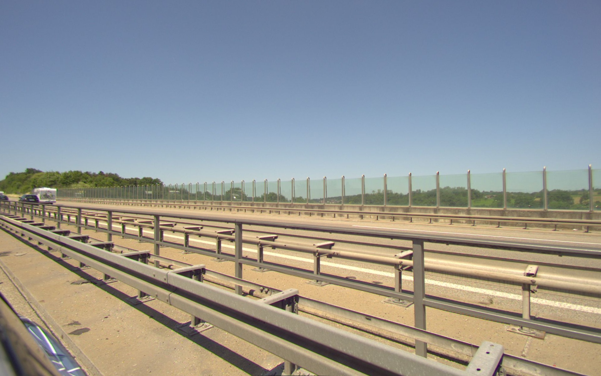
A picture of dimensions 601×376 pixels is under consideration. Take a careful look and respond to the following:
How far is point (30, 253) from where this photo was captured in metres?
7.50

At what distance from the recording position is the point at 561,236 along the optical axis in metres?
15.8

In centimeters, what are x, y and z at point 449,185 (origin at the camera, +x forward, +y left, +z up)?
(2168, -1063, 8)

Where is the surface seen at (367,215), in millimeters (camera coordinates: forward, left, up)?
(24263, -5550, -2131)

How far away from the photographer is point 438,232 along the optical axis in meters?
16.3

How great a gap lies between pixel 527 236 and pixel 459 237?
417cm

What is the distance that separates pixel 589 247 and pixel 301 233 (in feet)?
35.1

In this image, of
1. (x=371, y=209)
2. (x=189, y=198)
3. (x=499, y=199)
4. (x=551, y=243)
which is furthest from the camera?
(x=189, y=198)

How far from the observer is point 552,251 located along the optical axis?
9.78m

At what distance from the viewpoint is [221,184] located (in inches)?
1545

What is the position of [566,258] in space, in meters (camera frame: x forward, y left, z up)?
(8.47, -7.33, -1.89)

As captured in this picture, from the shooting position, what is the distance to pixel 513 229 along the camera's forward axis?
18.1 meters

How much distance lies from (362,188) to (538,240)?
1415 centimetres

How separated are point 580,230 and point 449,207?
22.5 ft

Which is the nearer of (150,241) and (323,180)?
(150,241)

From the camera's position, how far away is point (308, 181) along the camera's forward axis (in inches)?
1188

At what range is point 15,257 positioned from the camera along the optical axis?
7.05m

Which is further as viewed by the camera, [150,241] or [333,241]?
[333,241]

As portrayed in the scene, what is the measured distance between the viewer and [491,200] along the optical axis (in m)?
20.1

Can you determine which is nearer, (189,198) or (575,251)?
(575,251)

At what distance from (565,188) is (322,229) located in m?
14.0

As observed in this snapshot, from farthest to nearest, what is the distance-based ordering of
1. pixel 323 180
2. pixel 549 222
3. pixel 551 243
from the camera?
pixel 323 180, pixel 549 222, pixel 551 243

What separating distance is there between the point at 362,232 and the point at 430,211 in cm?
930
